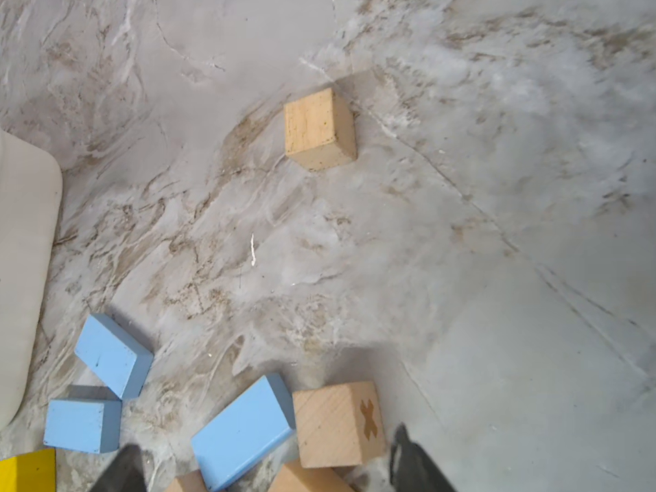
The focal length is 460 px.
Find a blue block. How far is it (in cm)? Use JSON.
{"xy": [250, 427], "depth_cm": 23.9}
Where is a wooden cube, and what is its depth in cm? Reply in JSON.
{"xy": [319, 118], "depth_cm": 24.2}
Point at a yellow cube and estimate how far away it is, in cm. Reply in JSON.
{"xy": [27, 473], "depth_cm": 31.6}
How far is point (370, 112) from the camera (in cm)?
26.0
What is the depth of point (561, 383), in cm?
18.4
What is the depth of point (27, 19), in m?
0.530
